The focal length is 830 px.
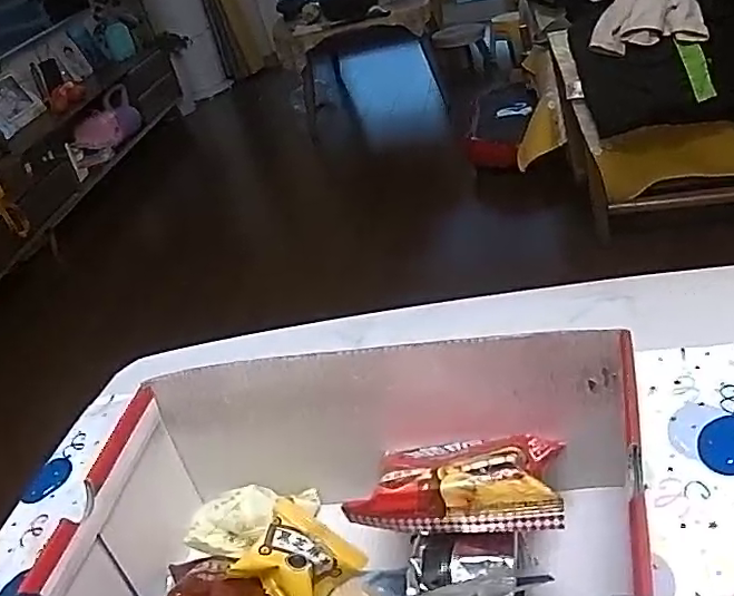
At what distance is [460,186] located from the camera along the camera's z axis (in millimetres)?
2706

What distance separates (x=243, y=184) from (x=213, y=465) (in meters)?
2.85

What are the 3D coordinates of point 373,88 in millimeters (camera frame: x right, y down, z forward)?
(37, -1022, 3963)

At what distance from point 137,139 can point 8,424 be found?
2160 mm

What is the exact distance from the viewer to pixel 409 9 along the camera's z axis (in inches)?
130.46

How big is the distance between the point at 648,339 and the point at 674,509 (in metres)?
0.17

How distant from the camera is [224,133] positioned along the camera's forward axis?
399.3cm

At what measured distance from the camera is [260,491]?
44.6 centimetres

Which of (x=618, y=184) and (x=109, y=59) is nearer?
(x=618, y=184)

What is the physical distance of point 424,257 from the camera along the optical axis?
2.33 metres

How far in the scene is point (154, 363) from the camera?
28.30 inches

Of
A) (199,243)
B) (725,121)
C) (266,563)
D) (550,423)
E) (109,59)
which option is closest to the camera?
(266,563)

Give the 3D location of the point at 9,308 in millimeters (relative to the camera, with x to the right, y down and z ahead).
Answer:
(-1325, 11, 2897)

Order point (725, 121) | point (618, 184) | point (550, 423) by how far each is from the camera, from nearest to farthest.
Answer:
point (550, 423)
point (725, 121)
point (618, 184)

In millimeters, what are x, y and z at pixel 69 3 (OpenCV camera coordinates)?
(-1525, -1585, 3987)

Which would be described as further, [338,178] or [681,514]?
[338,178]

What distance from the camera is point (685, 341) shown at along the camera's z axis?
0.55m

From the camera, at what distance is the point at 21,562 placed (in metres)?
0.53

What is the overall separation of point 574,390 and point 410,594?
0.15 meters

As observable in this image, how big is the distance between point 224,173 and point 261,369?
3109 mm

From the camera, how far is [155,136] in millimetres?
4333

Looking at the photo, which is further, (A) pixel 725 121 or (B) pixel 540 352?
(A) pixel 725 121

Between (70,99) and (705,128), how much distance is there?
2.85 m
